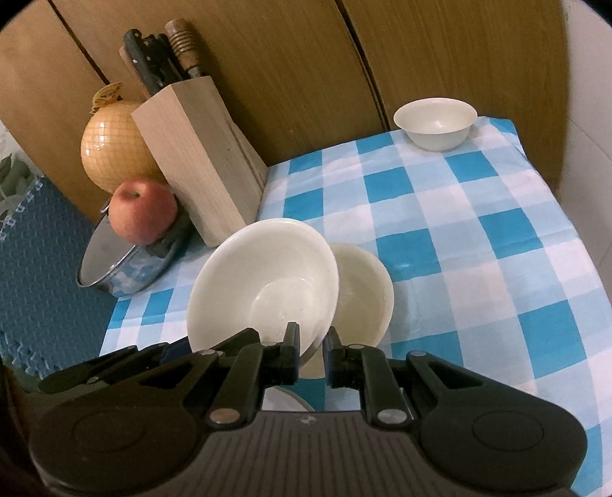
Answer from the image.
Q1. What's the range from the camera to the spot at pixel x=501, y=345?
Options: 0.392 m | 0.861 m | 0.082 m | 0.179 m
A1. 0.179 m

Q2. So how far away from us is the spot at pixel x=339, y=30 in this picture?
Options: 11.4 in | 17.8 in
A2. 11.4 in

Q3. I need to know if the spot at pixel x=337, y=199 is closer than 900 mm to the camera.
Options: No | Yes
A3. Yes

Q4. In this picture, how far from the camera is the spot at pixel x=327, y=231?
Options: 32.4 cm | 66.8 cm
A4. 32.4 cm

